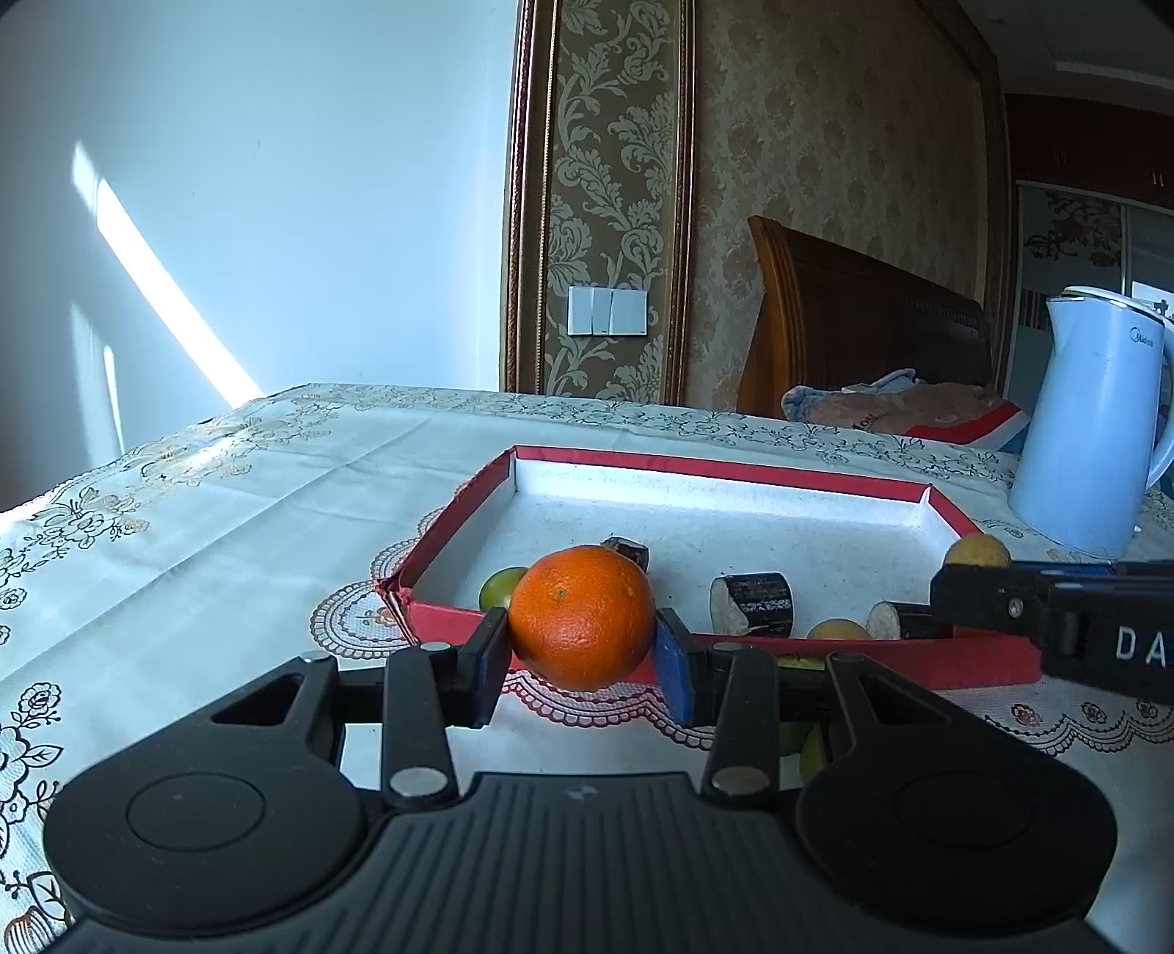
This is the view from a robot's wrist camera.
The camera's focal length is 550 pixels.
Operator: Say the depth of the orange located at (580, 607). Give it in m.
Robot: 0.14 m from the camera.
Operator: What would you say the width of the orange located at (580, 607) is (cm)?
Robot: Around 4 cm, I'd say.
